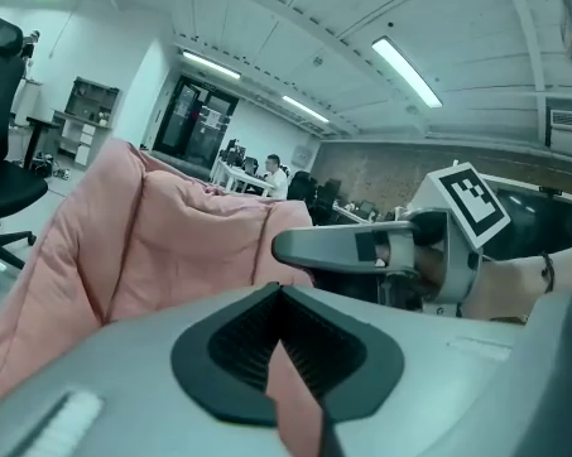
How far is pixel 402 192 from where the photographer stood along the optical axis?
3409 mm

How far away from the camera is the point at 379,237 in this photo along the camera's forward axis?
0.445 feet

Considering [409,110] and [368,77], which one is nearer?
[368,77]

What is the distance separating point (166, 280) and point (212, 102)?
5047 millimetres

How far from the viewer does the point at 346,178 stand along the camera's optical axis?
4568 mm

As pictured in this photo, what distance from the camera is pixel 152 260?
42.5 centimetres

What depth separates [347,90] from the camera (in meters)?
2.963

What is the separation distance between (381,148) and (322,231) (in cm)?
475.3

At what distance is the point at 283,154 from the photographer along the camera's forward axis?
4.753m

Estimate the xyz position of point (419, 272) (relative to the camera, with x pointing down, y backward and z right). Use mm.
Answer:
(35, -127, 97)

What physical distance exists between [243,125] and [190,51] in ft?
6.879

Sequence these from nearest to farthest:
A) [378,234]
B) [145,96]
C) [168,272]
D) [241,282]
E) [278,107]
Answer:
[378,234], [168,272], [241,282], [145,96], [278,107]

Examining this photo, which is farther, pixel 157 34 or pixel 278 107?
pixel 278 107

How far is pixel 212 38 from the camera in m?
2.335

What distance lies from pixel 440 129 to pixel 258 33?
3736 mm

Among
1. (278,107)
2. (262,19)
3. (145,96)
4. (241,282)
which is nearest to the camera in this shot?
(241,282)

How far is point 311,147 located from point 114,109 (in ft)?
14.755

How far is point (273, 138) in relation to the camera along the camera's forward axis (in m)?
4.561

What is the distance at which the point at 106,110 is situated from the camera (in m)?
1.873

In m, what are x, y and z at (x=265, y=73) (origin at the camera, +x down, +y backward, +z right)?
(-3.288, -3.263, -0.416)

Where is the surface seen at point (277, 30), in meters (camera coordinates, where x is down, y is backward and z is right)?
(-2.832, -1.884, -0.101)

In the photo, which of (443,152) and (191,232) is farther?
(443,152)

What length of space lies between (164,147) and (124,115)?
2.167 m
